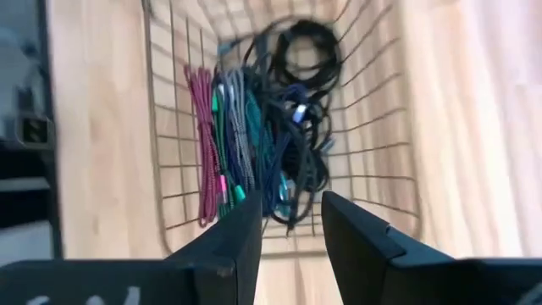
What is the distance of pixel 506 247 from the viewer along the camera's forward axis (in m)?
0.33

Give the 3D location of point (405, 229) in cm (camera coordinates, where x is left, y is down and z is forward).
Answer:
(-17.0, 9.3, 34.0)

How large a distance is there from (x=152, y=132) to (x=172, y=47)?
0.12m

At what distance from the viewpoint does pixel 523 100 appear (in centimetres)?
32.7

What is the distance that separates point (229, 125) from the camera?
310mm

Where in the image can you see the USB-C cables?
(263, 145)

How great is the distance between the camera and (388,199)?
0.34 m

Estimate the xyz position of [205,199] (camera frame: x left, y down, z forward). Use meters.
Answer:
(0.069, 0.049, 0.298)

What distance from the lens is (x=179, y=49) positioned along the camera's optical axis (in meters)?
0.39

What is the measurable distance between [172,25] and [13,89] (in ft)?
0.78

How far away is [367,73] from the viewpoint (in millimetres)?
350

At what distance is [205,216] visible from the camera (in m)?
0.30

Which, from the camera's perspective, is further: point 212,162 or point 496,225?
point 496,225

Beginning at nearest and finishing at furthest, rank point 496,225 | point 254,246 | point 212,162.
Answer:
point 254,246, point 212,162, point 496,225

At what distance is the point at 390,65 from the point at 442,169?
0.474ft

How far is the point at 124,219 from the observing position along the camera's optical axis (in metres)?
0.39

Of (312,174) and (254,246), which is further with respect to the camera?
(312,174)

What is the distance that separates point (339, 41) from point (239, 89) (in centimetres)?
14.9
